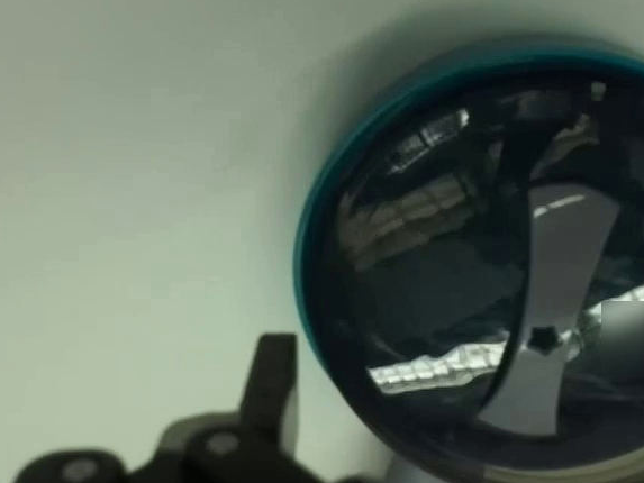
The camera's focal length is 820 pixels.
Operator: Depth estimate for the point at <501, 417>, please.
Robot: It's roughly 198 mm from the lens.
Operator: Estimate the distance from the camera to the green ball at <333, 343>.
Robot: I can't answer that: there isn't a green ball in the photo.
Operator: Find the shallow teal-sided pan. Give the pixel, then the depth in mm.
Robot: <309, 243>, 190 mm
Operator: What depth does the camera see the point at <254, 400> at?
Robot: That's 129 mm.
